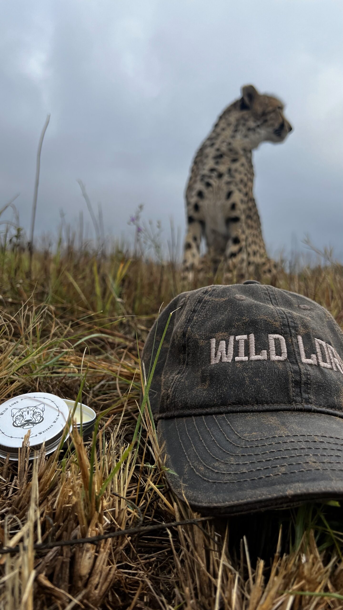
(1) Range to the sitting cheetah at pixel (x=232, y=187) (m)?
Solution: 1.91 meters
